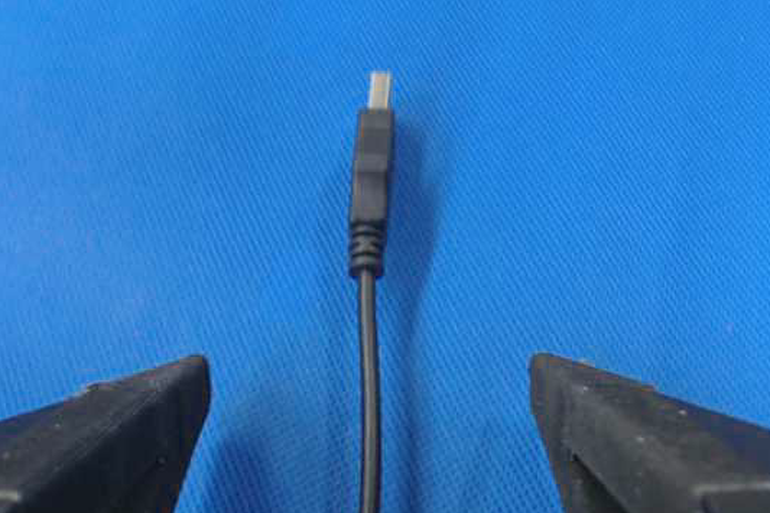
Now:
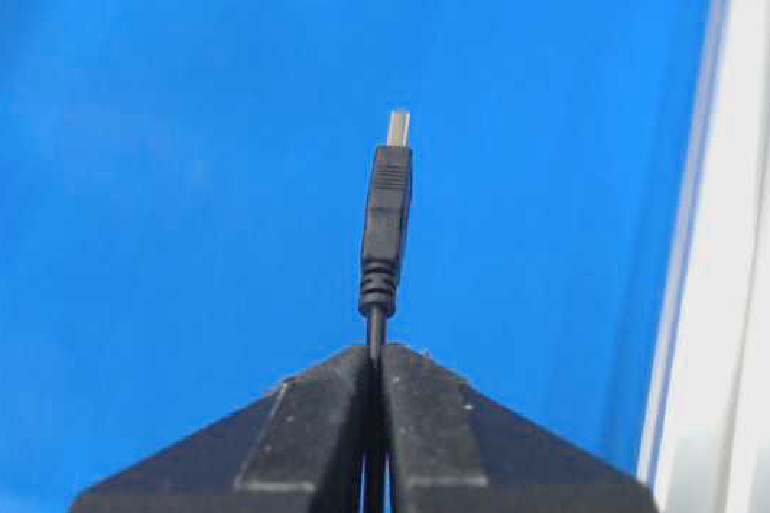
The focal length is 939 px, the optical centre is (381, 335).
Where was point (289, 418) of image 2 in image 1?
on the gripper
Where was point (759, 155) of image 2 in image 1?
out of view
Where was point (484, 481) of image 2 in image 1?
on the gripper
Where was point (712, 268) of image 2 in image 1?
out of view
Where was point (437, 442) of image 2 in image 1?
on the gripper
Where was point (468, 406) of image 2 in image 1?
on the gripper
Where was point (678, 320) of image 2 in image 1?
out of view
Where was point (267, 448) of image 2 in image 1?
on the gripper
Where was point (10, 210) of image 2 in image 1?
out of view
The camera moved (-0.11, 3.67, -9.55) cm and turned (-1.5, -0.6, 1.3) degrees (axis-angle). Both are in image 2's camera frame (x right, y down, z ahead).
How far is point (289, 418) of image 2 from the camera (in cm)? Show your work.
Same point in image 1: it moves with the camera, so can't triangulate
Depth ≈ 10.8 cm
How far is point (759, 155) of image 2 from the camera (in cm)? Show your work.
Same point in image 1: out of view, so can't triangulate
Depth ≈ 24.1 cm
